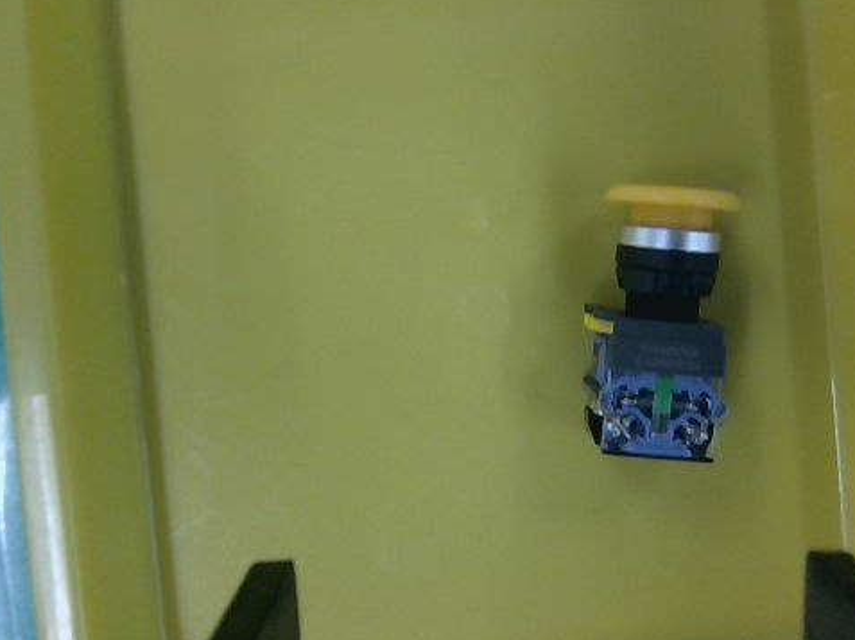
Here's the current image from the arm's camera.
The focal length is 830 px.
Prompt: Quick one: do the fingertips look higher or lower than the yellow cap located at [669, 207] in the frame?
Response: lower

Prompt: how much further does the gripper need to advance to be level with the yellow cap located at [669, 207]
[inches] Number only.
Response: 4.7

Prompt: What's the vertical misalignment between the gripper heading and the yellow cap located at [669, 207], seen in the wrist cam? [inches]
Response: up: 2.6

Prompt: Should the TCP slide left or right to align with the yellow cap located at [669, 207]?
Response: right

